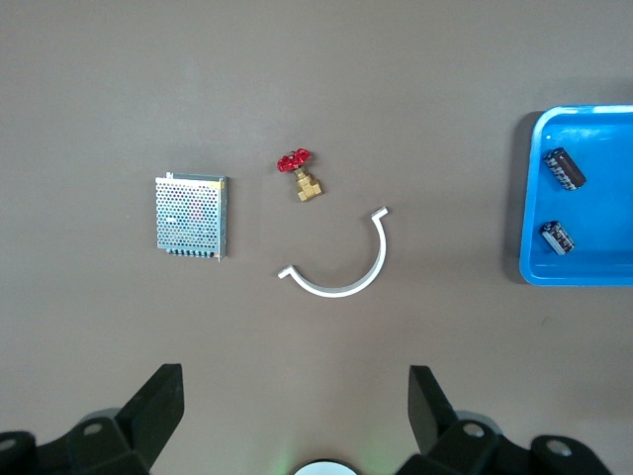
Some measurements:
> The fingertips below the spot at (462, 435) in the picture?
No.
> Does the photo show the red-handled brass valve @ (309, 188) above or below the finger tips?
Above.
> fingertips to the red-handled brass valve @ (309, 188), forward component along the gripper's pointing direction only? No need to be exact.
0.42 meters.
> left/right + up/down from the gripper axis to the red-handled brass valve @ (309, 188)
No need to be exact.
Left 0.01 meters, up 0.11 meters.
